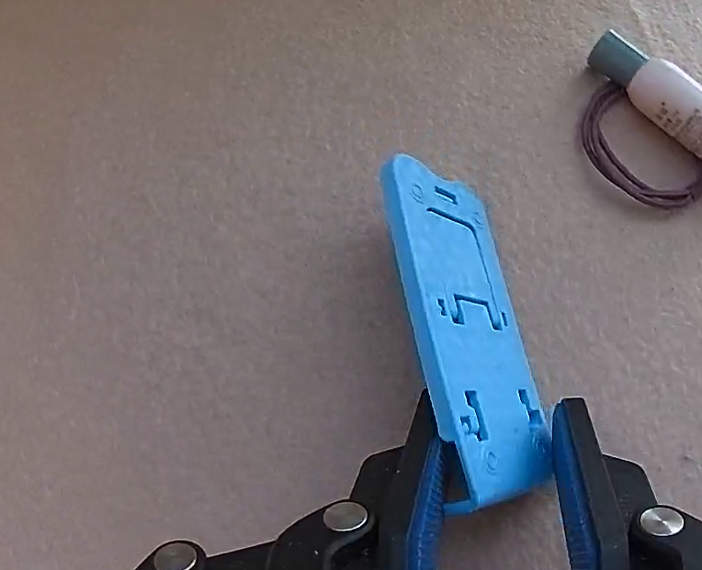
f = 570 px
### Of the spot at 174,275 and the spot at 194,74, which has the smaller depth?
spot at 174,275

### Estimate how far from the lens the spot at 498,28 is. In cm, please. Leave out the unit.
17.1

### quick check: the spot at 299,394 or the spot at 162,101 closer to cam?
spot at 299,394

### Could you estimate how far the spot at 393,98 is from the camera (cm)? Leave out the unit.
15.7

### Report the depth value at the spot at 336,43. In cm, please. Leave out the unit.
16.4

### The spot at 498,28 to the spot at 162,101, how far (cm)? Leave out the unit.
11.1

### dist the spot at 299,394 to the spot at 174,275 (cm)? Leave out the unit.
4.3

